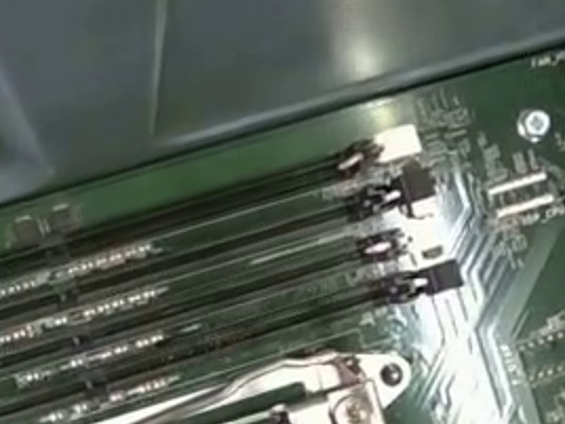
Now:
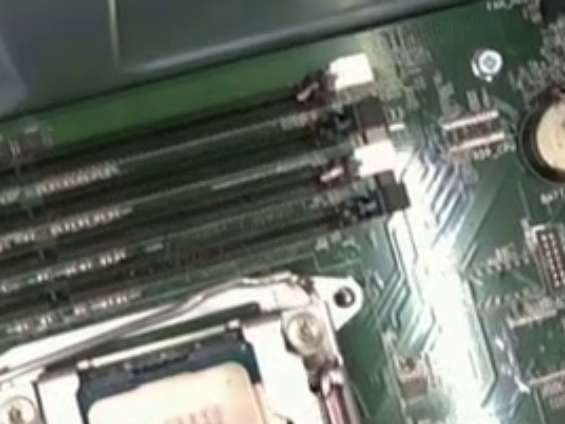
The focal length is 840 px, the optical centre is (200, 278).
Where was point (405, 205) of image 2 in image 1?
[458, 282]
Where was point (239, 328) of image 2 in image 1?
[284, 412]
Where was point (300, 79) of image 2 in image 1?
[342, 148]
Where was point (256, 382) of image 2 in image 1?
out of view
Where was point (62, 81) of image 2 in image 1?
[93, 159]
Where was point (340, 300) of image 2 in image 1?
[387, 377]
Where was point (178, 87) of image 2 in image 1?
[213, 158]
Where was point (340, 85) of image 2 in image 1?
[386, 157]
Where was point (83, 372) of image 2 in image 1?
out of view
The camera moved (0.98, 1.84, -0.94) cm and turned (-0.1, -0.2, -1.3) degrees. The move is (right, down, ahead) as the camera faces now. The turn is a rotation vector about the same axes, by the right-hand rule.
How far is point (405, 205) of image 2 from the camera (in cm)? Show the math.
Same point in image 1: (458, 282)
Lens distortion: small
Without the rotation = (458, 282) rotated by (0.1, 0.2, 1.3) degrees = (461, 286)
Disparity in y = 286 - 205 = 81 px
Pixels from centre = 286 - 278 = 8 px
Depth = (focal length * move down - pixels from centre * move ahead) / disparity = (840 * 1.84 - 8 * (-0.94)) / 81 = (1545.6 - (-7.52)) / 81 = 1553.12 / 81 = 19.2 cm
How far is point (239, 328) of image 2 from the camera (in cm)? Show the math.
Same point in image 1: (284, 412)
Lens distortion: small
Without the rotation = (284, 412) rotated by (0.1, 0.2, 1.3) degrees = (284, 412)
Disparity in y = 412 - 328 = 84 px
Pixels from centre = 412 - 278 = 134 px
Depth = (focal length * move down - pixels from centre * move ahead) / disparity = (840 * 1.84 - 134 * (-0.94)) / 84 = (1545.6 - (-125.96)) / 84 = 1671.56 / 84 = 19.9 cm
